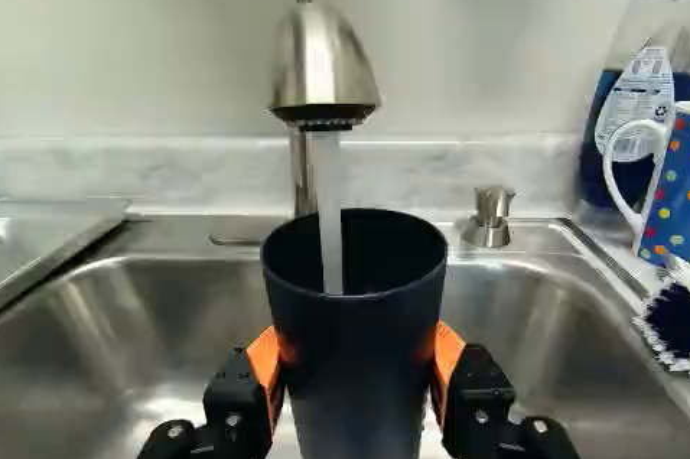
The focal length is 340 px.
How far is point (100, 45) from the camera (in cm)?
40.6
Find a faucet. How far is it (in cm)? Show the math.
Pixel: (326, 91)
Endpoints: (273, 69), (363, 48)
Apparent size = √((363 - 273)² + (69 - 48)²) = 92 px
Real size ≈ 4.1 cm
Distance = focal length · real size / apparent size = 340 · 4.1 / 92 = 15.2 cm
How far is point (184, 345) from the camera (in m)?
0.430
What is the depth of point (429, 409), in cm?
42.9
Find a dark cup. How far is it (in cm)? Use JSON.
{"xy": [345, 440], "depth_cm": 14.3}
